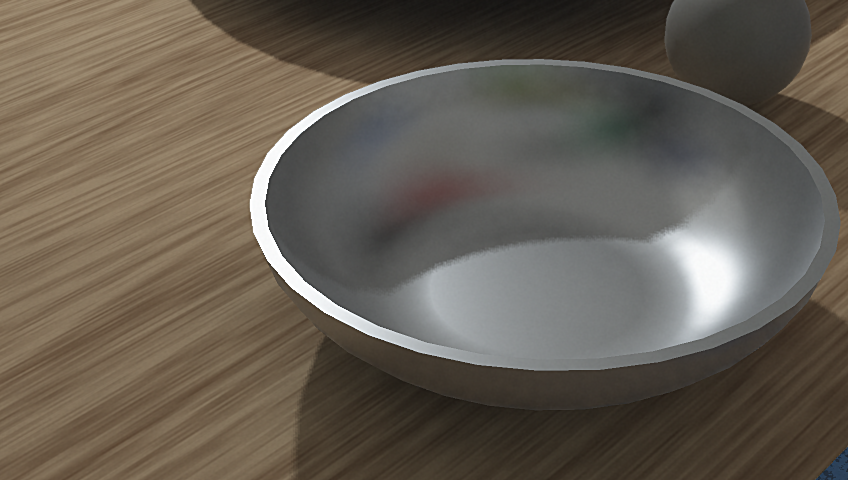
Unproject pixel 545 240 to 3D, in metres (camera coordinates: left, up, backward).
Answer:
(-0.028, 0.000, -0.300)

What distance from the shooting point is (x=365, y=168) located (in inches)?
11.99

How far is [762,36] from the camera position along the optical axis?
33.5 centimetres

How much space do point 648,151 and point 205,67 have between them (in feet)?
0.47

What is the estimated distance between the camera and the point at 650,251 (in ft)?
0.97

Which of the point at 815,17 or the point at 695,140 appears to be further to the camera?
the point at 815,17

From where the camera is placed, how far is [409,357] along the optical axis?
0.23m

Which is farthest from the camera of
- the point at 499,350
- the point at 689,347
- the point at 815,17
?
the point at 815,17

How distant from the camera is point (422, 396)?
0.856 feet

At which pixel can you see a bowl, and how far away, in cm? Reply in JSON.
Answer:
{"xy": [544, 230], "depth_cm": 30.3}

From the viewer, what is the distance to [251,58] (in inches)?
15.36

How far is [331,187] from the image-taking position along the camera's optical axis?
0.30 metres

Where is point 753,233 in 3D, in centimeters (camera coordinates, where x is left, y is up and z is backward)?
(-7.1, 0.1, -28.4)

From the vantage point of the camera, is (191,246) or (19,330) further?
(191,246)

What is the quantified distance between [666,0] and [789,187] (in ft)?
0.51

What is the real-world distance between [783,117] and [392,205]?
11.9 centimetres

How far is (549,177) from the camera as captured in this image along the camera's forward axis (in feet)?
1.03

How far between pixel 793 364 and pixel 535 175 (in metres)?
0.08
